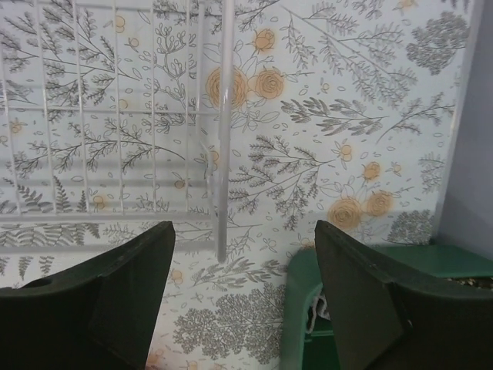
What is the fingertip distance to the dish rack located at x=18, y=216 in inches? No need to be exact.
10
